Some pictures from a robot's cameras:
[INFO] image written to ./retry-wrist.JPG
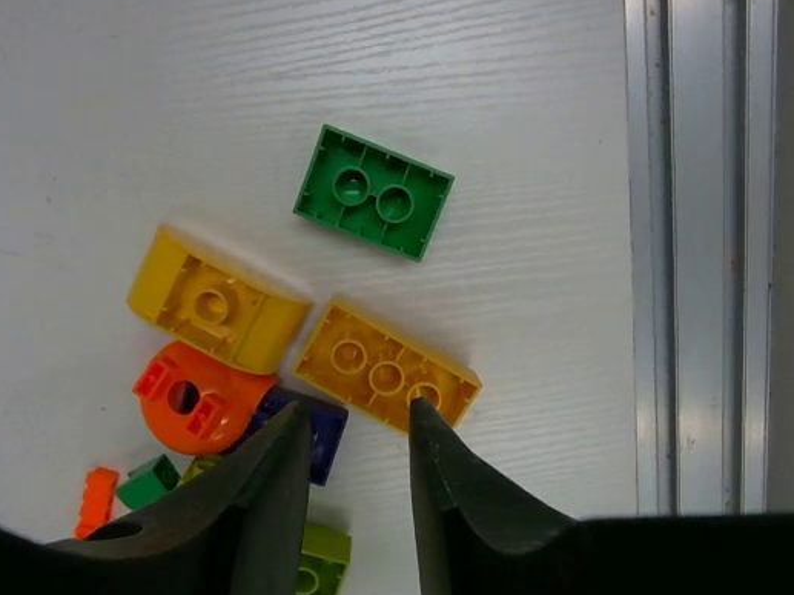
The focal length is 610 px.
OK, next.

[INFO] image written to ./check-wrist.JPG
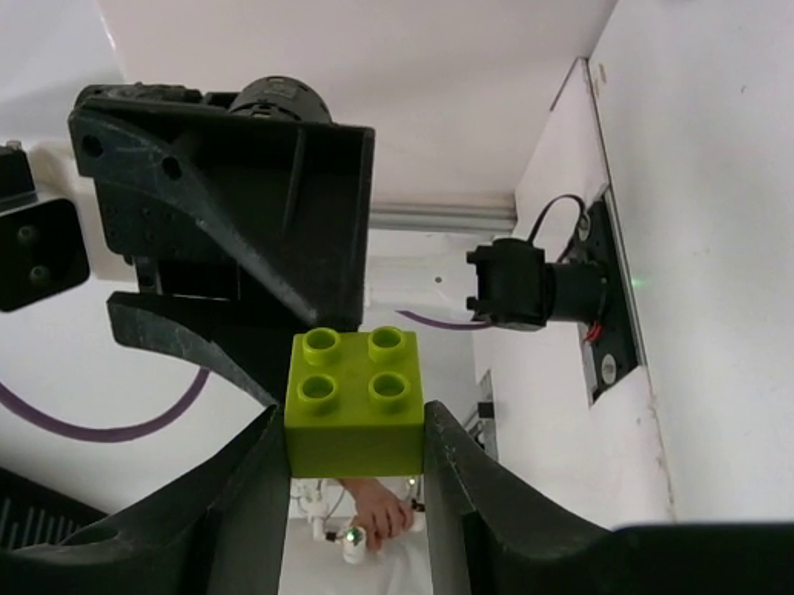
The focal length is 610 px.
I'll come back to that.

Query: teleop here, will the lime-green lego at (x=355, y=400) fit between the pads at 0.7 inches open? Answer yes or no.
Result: No
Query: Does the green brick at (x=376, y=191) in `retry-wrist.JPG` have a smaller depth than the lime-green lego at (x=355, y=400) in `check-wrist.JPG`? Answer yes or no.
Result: No
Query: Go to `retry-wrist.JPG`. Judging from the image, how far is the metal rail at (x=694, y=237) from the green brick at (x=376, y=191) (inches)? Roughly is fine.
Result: 5 inches
